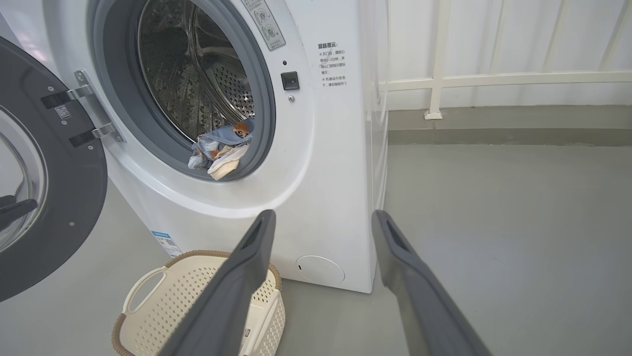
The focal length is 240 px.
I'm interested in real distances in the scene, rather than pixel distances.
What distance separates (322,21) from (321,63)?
0.124 feet

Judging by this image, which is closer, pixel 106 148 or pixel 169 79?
pixel 106 148

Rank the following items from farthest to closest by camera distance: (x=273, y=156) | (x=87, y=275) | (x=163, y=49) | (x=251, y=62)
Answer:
1. (x=87, y=275)
2. (x=163, y=49)
3. (x=273, y=156)
4. (x=251, y=62)

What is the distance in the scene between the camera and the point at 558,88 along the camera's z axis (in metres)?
0.861

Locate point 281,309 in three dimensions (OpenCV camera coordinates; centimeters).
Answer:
(-5.9, 23.3, 42.5)

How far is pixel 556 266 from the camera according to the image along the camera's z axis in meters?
0.475

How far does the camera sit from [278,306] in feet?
1.335

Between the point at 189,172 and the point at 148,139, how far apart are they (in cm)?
9.1

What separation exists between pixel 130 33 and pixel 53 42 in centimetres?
11.4

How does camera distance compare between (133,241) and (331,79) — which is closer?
(331,79)

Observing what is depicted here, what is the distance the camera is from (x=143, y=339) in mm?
425

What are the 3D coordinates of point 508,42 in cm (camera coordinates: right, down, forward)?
(65.7, -45.7, 79.3)

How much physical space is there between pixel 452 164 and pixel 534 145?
30.7 cm

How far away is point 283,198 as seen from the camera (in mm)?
394

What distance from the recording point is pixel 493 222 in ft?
1.944

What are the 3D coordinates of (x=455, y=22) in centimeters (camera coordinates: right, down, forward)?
(47.5, -52.3, 80.1)

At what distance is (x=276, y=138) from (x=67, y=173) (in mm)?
360

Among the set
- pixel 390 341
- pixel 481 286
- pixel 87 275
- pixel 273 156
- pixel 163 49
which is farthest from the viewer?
pixel 87 275

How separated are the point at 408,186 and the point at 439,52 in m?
0.492

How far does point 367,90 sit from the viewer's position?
273mm

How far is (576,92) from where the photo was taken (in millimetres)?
852

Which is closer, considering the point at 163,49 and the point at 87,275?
the point at 163,49

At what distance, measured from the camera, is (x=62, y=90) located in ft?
1.202
